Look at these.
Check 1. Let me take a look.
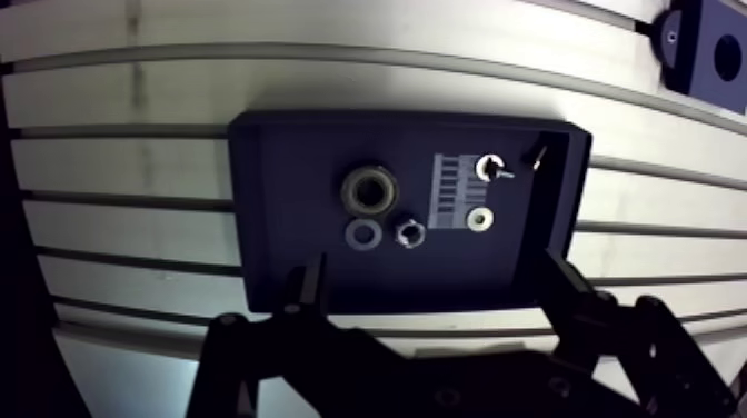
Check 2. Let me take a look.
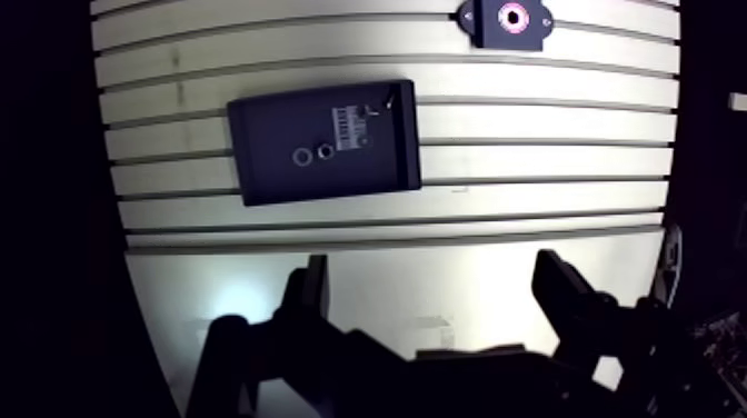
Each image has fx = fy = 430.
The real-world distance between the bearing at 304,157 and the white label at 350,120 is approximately seventy millimetres.
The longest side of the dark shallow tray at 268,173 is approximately two hundred eleven millimetres.
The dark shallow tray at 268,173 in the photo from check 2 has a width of one hundred thirty-one millimetres.
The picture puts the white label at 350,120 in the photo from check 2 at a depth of four hundred eighty-three millimetres.
